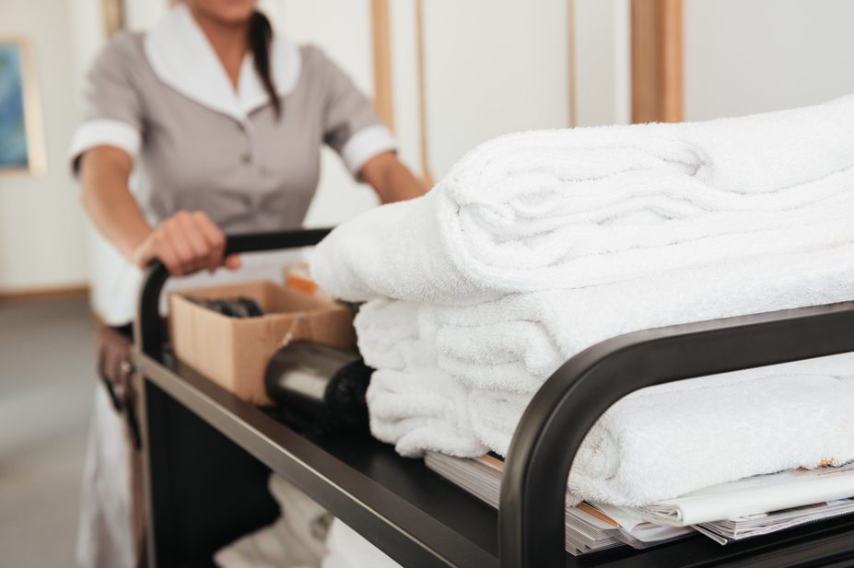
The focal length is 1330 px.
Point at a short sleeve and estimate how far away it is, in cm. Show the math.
Position in the image: (111, 102)
Opposite edges: (76, 172), (123, 34)
Size in the image = sqrt((123 - 76)**2 + (172 - 34)**2) = 146 px
Actual size ~ 25.0 cm
Depth = focal length * actual size / size in the image = 1330 * 25.0 / 146 = 227.7 cm
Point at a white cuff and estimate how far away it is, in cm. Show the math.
Position in the image: (103, 138)
Opposite edges: (71, 143), (138, 133)
Size in the image = sqrt((138 - 71)**2 + (143 - 133)**2) = 68 px
Actual size ~ 11.4 cm
Depth = focal length * actual size / size in the image = 1330 * 11.4 / 68 = 223.0 cm
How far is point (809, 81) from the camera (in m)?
1.687
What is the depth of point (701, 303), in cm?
99.0
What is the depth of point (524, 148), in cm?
101.1
